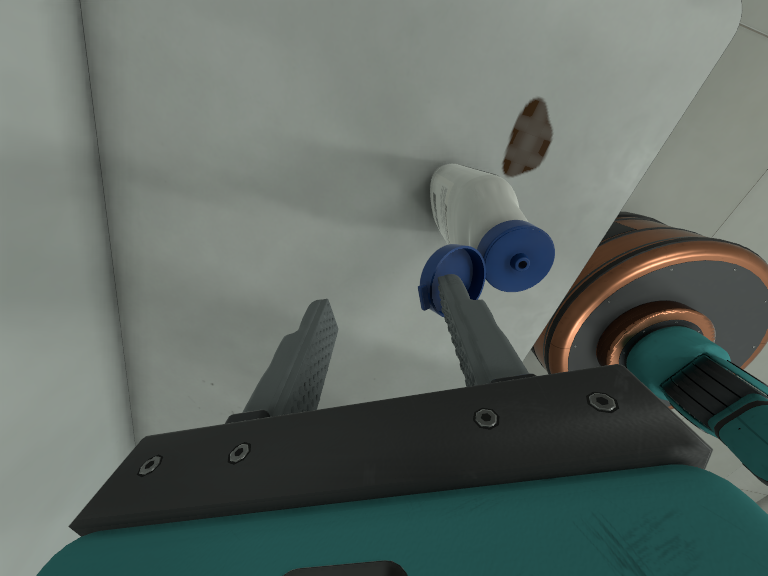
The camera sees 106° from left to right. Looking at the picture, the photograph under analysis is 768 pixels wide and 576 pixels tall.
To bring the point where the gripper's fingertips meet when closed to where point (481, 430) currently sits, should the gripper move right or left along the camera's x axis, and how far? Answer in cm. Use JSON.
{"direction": "right", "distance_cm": 1.7}

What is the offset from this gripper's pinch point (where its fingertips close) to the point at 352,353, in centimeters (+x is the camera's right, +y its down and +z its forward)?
(-5.0, 9.3, 29.8)

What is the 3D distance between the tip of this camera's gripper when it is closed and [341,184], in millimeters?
235

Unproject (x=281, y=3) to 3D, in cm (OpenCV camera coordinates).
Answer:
(-9.5, -26.5, 27.1)

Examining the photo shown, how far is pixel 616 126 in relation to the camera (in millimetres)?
311

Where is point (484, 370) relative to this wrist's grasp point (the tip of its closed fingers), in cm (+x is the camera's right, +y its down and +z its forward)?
(2.8, 1.5, -6.9)

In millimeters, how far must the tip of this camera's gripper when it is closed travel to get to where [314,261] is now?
253

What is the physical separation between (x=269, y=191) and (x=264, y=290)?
0.135m

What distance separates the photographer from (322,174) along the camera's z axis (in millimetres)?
337

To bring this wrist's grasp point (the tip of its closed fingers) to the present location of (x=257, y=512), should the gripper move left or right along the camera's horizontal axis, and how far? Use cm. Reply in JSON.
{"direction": "left", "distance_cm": 2.3}

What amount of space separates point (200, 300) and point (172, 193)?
14.6 centimetres

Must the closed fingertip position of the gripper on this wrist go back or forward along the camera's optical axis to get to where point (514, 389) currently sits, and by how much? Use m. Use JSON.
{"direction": "back", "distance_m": 0.093}

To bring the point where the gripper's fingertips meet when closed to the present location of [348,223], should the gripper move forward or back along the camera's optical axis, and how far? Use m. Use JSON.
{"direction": "forward", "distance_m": 0.209}

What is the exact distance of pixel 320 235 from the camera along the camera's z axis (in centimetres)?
36.9

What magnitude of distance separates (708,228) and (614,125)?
1.267 m

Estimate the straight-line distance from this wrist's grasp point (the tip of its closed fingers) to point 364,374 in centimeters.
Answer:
34.4

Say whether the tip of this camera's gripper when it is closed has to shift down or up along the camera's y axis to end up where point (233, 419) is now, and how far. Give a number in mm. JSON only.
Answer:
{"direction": "down", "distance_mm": 29}

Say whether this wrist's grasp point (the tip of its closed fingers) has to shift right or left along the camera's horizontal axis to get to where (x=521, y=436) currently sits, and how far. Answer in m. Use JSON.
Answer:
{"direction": "right", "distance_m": 0.023}

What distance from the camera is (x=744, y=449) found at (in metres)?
0.478

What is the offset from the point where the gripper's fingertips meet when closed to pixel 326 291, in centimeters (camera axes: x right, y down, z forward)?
(-8.1, -0.4, 25.1)
